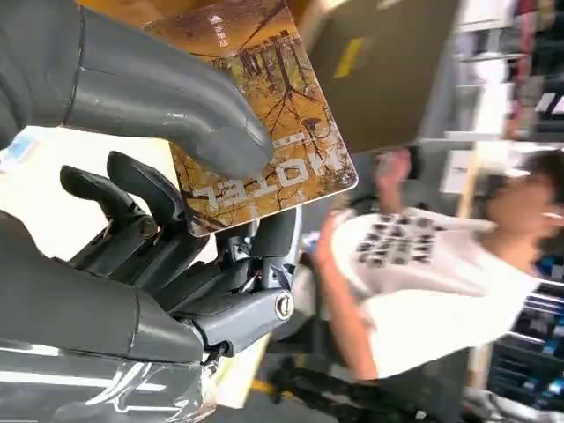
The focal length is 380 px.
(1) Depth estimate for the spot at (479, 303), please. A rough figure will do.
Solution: Around 78 centimetres.
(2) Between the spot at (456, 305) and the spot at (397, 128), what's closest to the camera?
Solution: It's the spot at (397, 128).
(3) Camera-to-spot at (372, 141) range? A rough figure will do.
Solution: 38 centimetres, roughly.
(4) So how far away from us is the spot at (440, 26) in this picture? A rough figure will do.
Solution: About 42 centimetres from the camera.
